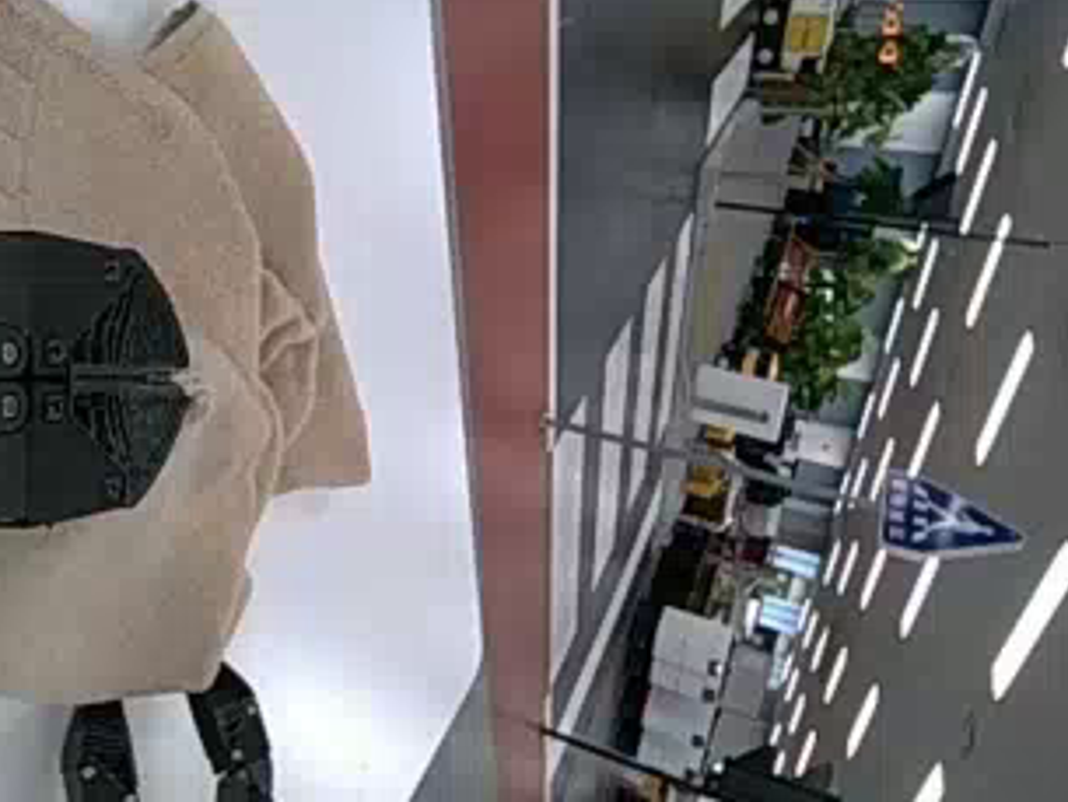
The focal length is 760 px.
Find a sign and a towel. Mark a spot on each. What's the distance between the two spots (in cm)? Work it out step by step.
Sign: pixel (940, 527), depth ≈ 302.0 cm
Towel: pixel (47, 134), depth ≈ 29.6 cm
Gap across the image ≈ 226.6 cm
Depth gap = 302.0 − 29.6 = 272.4 cm
Total distance = √(gap across the image² + depth gap²) = √(226.6² + 272.4²) = 354.3 cm
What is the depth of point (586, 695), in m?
6.708
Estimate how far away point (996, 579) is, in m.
5.407
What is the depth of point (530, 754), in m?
5.319
